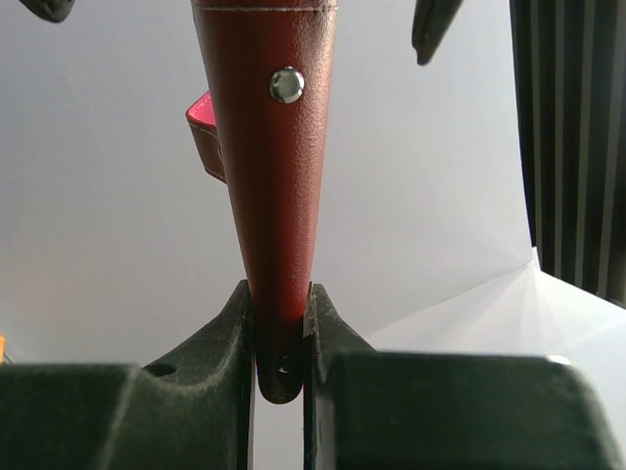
Which one is more in the foreground, the point at column 593, row 247 or the point at column 349, row 200?

The point at column 349, row 200

How far is the point at column 585, row 73 from me, looking through this camera?

7.7 feet

Estimate depth: the point at column 153, row 319.

2.4 feet

What's the depth to the point at column 600, row 246?

8.8 feet

From the camera's point of view, how much farther is the point at column 554, row 97 than the point at column 173, row 100?

6.3 feet

How far is the point at column 585, row 73 to the point at column 600, row 246?

3.5 feet

